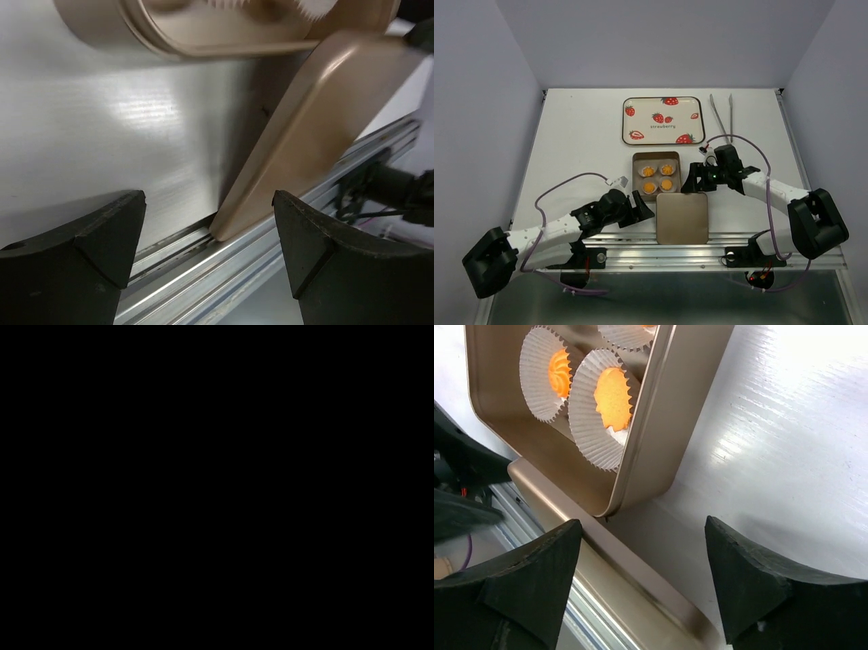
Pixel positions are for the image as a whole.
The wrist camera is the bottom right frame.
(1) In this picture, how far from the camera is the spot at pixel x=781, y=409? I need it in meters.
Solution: It's roughly 0.14m from the lens.
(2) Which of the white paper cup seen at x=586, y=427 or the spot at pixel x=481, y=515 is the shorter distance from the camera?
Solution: The nearer one is the white paper cup seen at x=586, y=427.
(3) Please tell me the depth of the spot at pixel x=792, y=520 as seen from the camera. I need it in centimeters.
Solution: The camera is 15cm from the spot at pixel x=792, y=520.
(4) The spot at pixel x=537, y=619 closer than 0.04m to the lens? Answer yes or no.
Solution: no
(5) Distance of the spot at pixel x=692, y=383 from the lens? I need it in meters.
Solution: Its depth is about 0.14m.
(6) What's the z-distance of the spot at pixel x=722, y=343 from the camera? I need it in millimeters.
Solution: 141mm from the camera.
